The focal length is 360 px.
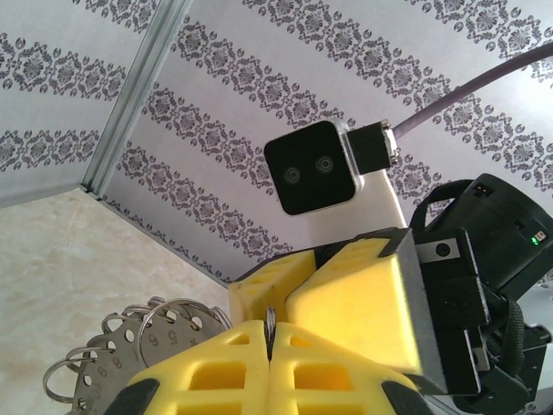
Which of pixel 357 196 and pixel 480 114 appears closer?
pixel 357 196

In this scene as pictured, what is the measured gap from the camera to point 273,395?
60 mm

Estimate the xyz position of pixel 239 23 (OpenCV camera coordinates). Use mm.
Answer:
(-68, -332, 646)

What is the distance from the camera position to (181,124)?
2.316 ft

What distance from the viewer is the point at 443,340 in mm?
147

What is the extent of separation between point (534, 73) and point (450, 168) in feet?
0.619

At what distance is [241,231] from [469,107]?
46.6 cm

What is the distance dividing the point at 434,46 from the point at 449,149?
0.173 m

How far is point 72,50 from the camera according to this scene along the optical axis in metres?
0.524

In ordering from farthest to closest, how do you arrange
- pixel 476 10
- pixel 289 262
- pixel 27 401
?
pixel 476 10 > pixel 27 401 > pixel 289 262

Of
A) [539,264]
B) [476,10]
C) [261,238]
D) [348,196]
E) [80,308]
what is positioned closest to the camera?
[348,196]

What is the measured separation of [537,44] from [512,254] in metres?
0.540

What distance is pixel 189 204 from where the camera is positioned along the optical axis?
739 millimetres

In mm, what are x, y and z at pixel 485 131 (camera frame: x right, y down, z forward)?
(352, -127, 610)

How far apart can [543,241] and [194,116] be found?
2.021 ft

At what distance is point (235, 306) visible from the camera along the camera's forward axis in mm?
118

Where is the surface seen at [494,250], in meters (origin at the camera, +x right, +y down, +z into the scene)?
(0.124, 0.024, 0.205)

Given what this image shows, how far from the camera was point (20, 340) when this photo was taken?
0.362 meters

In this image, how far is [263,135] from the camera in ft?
2.236

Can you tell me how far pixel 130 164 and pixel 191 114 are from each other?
173 mm

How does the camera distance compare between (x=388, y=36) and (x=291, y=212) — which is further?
(x=388, y=36)

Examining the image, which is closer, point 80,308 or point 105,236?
point 80,308

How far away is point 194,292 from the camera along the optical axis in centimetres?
59.8
